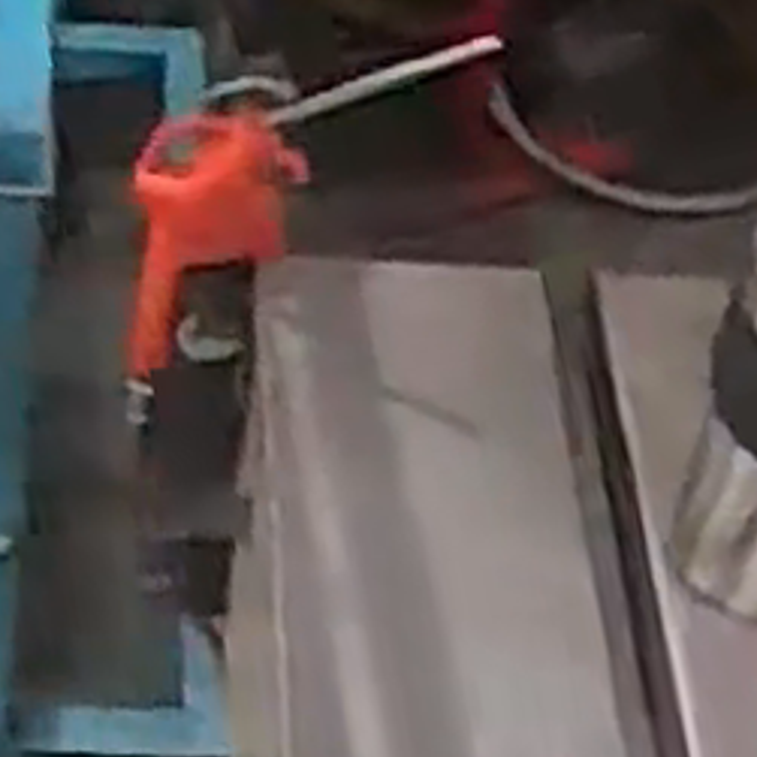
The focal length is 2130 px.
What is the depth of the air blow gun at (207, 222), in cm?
86.3
